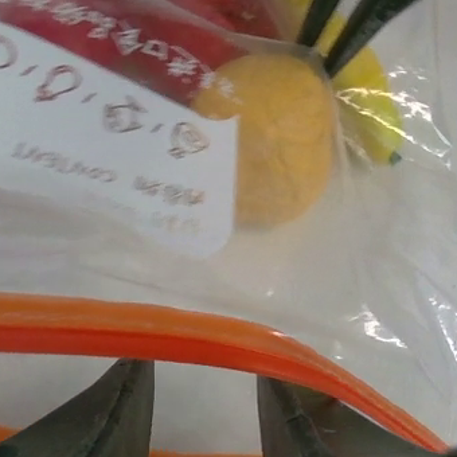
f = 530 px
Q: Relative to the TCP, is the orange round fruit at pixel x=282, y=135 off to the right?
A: Yep
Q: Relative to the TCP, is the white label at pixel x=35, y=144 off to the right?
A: Nope
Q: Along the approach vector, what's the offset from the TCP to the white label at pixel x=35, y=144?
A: Something like 3.6 centimetres.
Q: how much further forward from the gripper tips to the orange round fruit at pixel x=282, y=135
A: The orange round fruit at pixel x=282, y=135: 8.0 centimetres.
